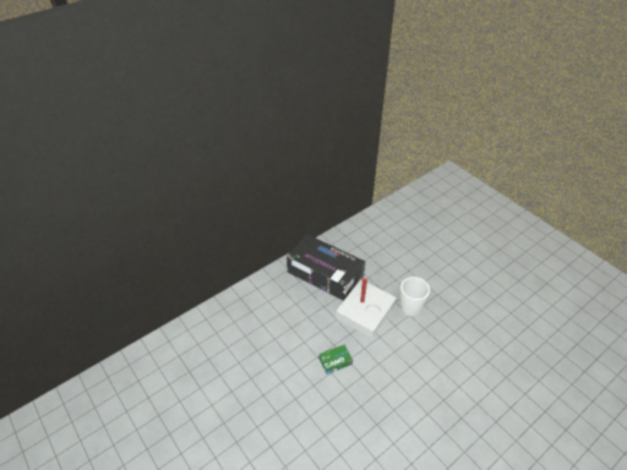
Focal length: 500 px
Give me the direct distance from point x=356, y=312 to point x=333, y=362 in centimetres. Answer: 11.9
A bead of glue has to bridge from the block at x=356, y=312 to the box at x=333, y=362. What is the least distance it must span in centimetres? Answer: 5.1
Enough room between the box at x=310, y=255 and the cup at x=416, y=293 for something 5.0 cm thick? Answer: yes
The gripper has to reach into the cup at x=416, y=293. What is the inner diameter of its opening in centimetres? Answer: 5.2
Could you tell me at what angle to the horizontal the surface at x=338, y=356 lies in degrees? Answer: 1
